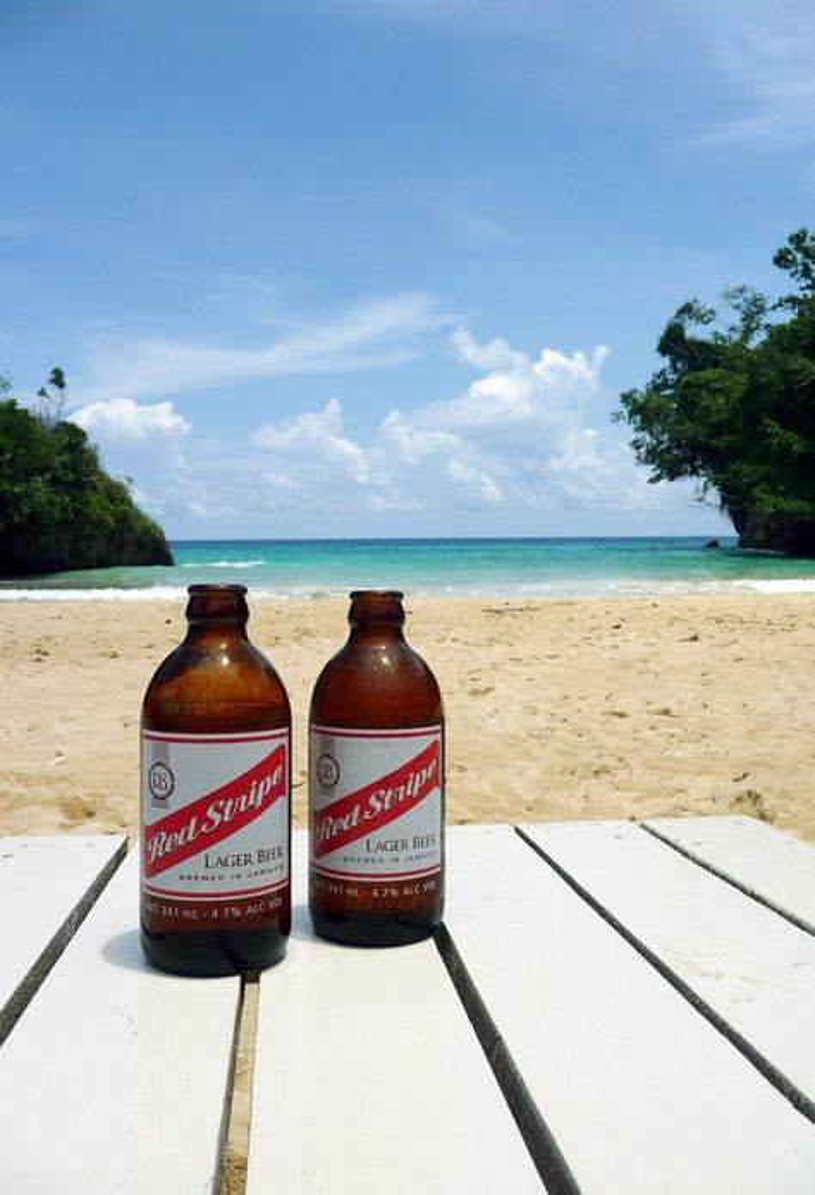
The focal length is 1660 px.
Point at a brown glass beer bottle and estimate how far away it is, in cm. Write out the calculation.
Pixel: (214, 798)
Edges: (214, 974), (217, 585)
Size in pixels = sqrt((217 - 214)^2 + (974 - 585)^2) = 389 px
Real size ≈ 17.0 cm
Depth = focal length * real size / size in pixels = 1660 * 17.0 / 389 = 72.5 cm
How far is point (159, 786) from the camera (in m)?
0.72
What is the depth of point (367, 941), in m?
0.77
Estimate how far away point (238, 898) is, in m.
0.72
